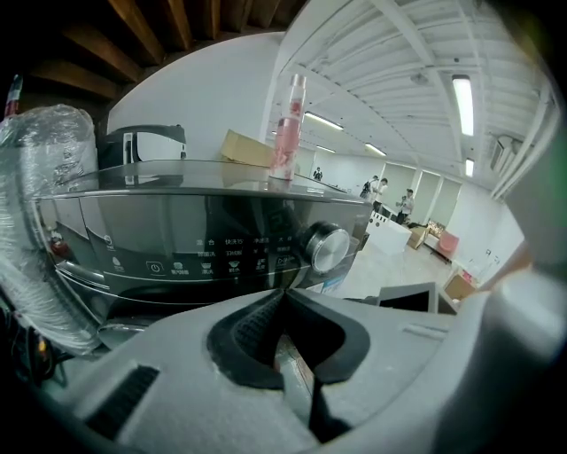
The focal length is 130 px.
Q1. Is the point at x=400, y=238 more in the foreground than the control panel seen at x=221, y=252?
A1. No.

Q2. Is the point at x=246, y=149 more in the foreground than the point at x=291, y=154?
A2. No.

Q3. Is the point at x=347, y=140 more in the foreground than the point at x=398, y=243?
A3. No.

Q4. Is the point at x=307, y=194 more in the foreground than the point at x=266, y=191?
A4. No.

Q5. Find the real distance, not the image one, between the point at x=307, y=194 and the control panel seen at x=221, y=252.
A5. 10.5 centimeters.

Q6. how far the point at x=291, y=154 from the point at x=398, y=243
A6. 334.3 centimeters.

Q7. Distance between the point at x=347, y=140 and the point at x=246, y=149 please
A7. 500.1 centimeters.

